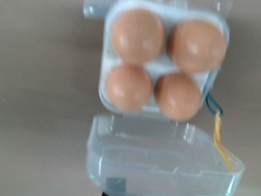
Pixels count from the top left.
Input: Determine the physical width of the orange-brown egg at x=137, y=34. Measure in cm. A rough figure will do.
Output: around 4 cm
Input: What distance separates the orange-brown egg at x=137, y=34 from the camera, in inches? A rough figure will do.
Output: around 6 in
